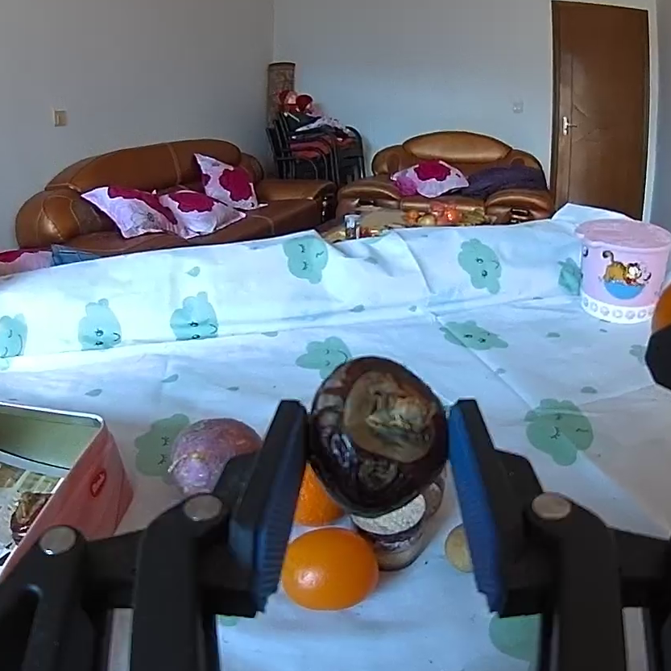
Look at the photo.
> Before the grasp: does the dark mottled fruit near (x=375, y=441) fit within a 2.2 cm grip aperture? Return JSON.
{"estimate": false}
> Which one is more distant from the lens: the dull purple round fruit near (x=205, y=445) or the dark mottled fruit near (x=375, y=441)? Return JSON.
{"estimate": "dull purple round fruit"}
